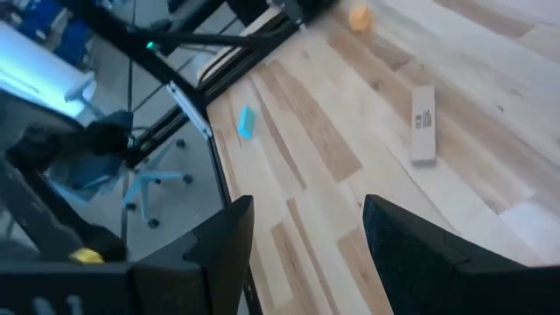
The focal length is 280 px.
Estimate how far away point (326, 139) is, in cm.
48.4
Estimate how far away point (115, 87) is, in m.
3.97
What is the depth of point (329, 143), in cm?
47.7
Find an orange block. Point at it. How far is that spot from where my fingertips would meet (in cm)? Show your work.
Where the fingertips would meet: pixel (310, 208), depth ≈ 10.9 cm
Orange block: pixel (360, 13), depth ≈ 53.8 cm
Ahead = object depth - fingertip depth = 53.8 - 10.9 = 42.9 cm
Right of the fingertips ≈ 13.8 cm
Down from the fingertips ≈ -29.9 cm
Straight-line distance = √(ahead² + right² + down²) = √(42.9² + 13.8² + (-29.9)²) = 54.1 cm
